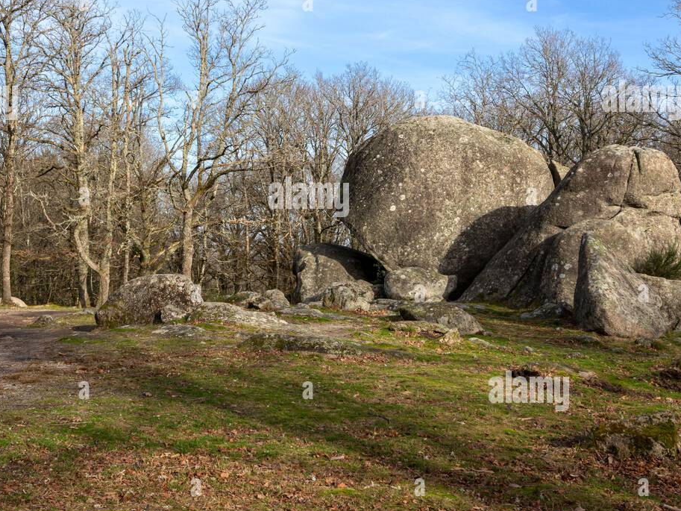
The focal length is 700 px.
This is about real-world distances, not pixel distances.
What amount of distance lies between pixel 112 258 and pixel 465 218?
70.5 feet

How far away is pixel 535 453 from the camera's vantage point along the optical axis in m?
7.84

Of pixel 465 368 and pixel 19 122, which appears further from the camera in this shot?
pixel 19 122

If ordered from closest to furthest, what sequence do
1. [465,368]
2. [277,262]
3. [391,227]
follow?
[465,368] → [391,227] → [277,262]

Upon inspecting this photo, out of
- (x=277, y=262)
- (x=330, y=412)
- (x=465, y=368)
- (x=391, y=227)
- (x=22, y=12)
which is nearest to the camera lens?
(x=330, y=412)

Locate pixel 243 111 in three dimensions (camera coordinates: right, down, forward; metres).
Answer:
(-4.45, -6.60, 31.81)

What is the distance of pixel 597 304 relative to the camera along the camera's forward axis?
640 inches

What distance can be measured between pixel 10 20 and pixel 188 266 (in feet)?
42.9

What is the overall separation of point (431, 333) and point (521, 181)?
1176 cm

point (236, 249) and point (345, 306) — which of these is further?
point (236, 249)

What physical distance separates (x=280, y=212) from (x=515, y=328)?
2418 centimetres

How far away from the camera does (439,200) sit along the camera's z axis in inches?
968

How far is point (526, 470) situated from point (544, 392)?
3.68 meters

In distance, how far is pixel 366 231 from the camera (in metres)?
24.8

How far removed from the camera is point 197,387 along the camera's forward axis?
10.6m

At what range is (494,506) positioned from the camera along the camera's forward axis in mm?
6277

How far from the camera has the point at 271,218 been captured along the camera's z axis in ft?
129

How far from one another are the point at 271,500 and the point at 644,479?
356cm

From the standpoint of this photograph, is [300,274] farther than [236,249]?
No

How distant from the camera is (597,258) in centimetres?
1706

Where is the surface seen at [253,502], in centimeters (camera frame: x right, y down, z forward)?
(-76, 215, 617)

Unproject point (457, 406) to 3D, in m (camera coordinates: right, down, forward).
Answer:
(1.58, 2.05, 9.66)

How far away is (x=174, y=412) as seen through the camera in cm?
917
